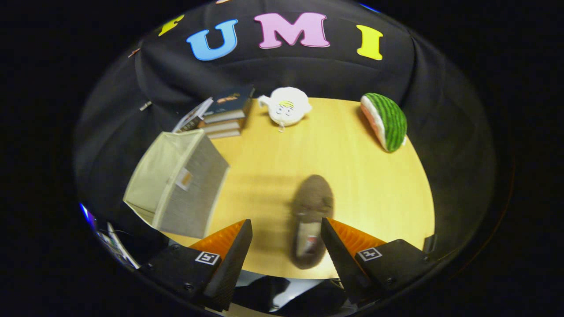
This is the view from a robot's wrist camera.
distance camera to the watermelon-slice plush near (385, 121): 348 millimeters
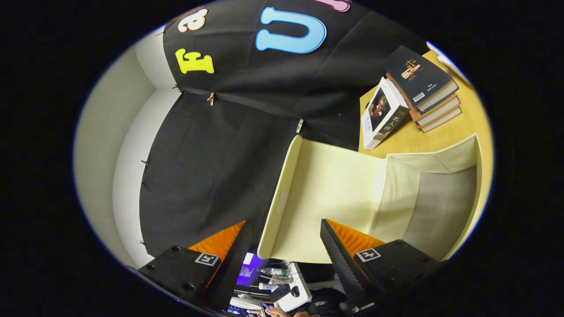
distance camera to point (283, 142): 1012 millimeters
